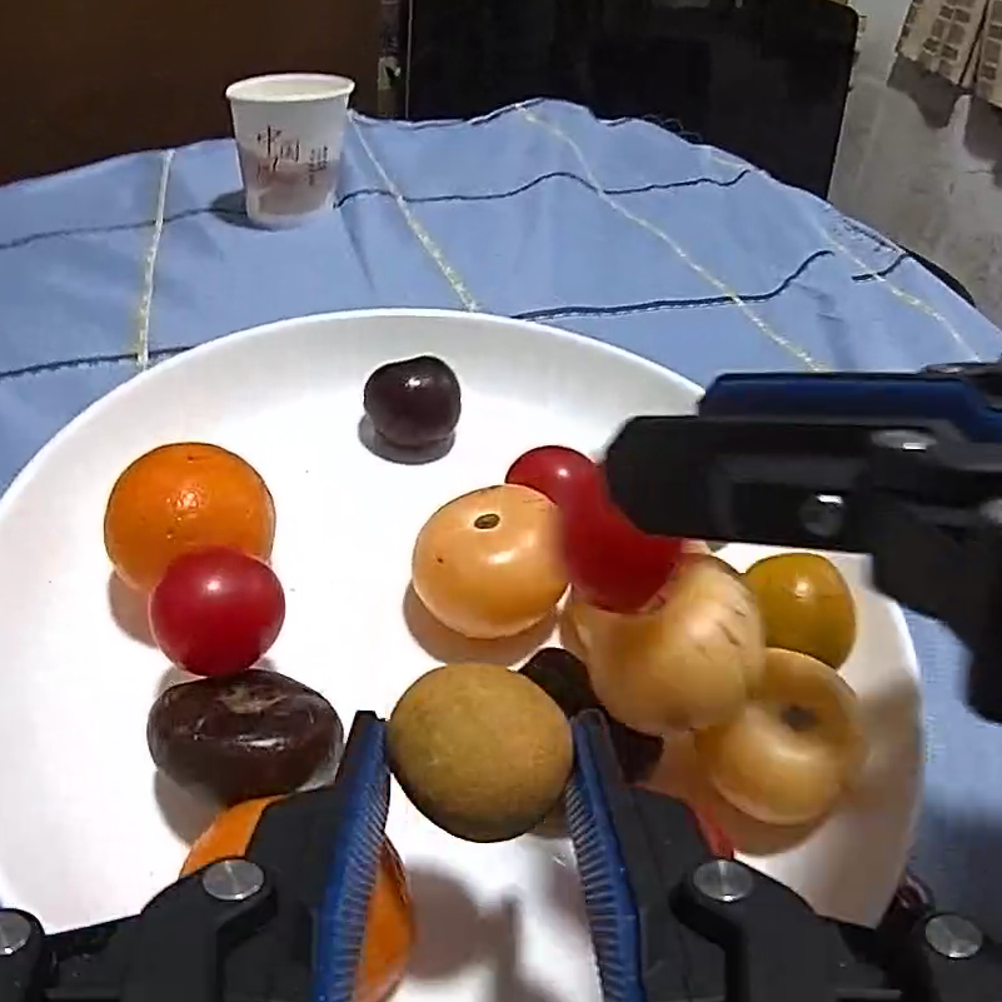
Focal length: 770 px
Does the dark wrinkled fruit seen at (245, 736) or the orange fruit seen at (183, 498) sit farther from the camera? Answer: the orange fruit
How wide does the hand have to open to take the red tomato seen at (218, 599) in millimetres? Answer: 29 mm
